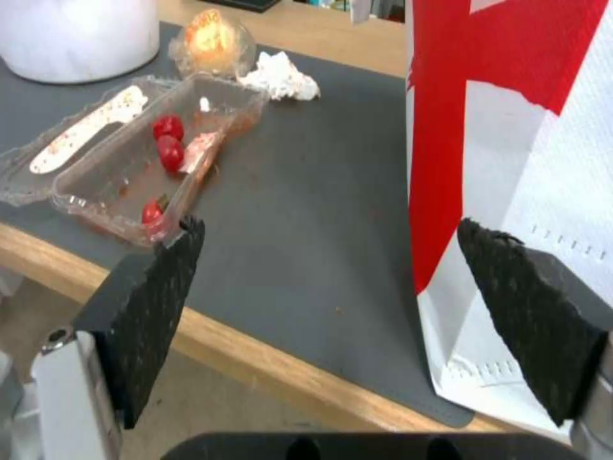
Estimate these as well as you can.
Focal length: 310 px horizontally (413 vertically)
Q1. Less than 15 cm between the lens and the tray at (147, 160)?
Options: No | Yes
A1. No

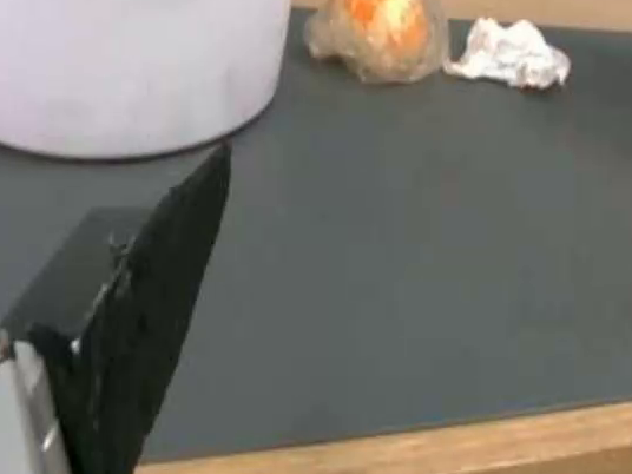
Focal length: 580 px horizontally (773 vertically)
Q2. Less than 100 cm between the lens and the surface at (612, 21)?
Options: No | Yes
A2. Yes

